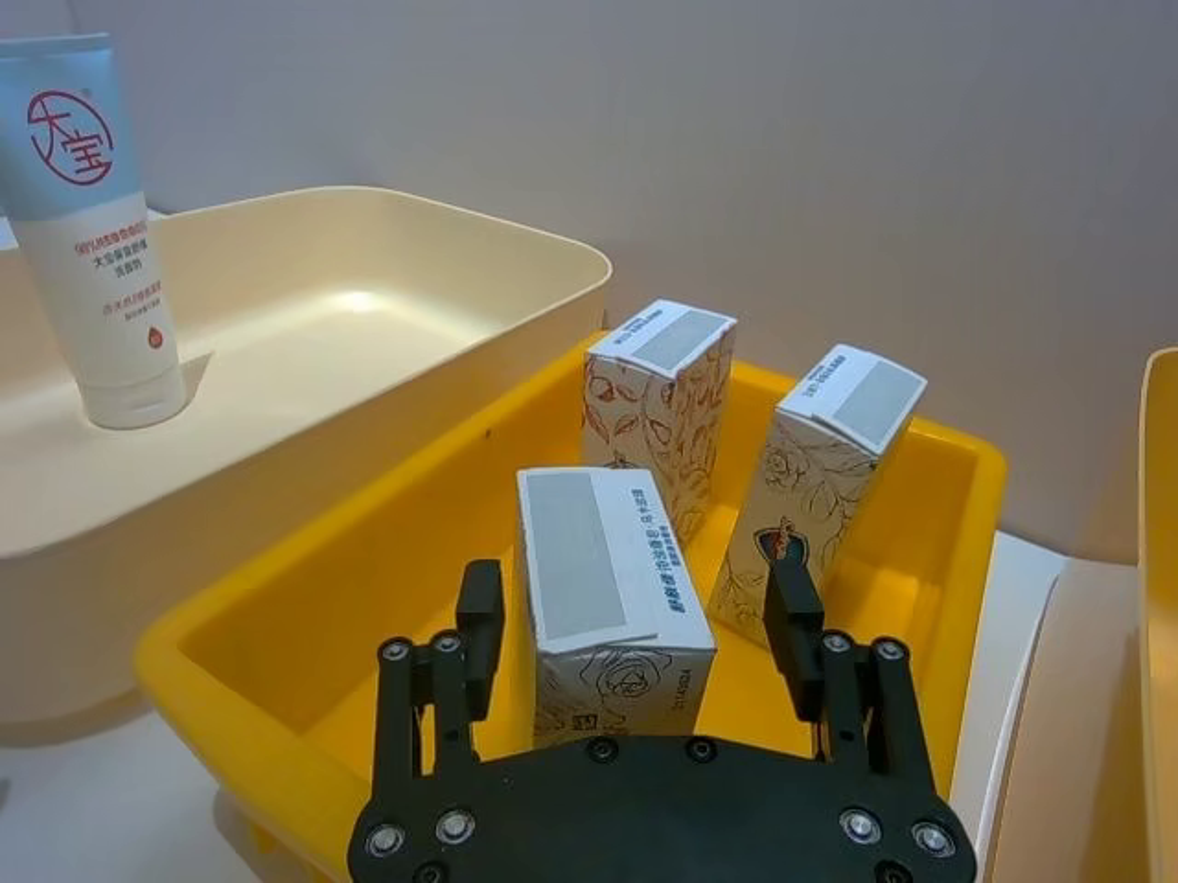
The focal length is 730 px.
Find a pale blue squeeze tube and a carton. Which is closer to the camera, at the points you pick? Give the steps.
Pale blue squeeze tube: at (70, 194), depth ≈ 31.0 cm
Carton: at (623, 648), depth ≈ 13.9 cm
Comparison: 13.9 < 31.0
Closer to the camera: carton
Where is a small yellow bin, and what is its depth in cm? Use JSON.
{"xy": [260, 670], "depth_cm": 20.2}
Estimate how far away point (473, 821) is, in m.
0.110
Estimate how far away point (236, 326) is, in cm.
46.4
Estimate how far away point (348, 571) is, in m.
0.222
